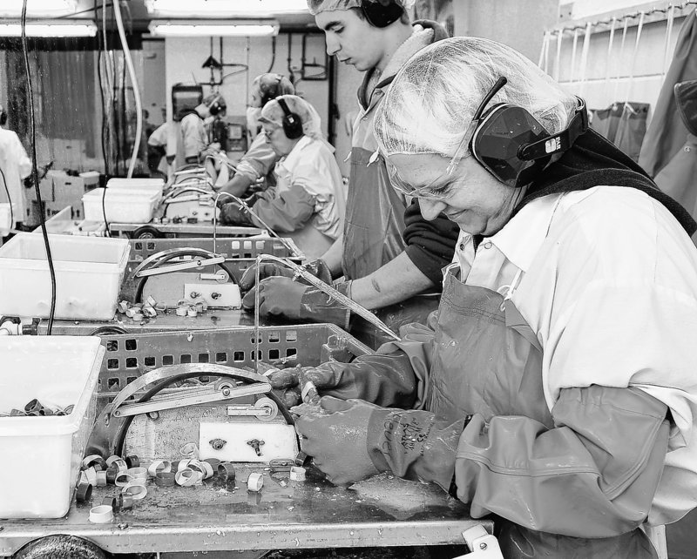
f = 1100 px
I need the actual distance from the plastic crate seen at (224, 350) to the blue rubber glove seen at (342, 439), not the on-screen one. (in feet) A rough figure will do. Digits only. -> 2
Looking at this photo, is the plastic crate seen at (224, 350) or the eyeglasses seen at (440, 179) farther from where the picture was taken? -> plastic crate
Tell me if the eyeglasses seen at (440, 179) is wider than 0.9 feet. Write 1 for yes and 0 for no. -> 0
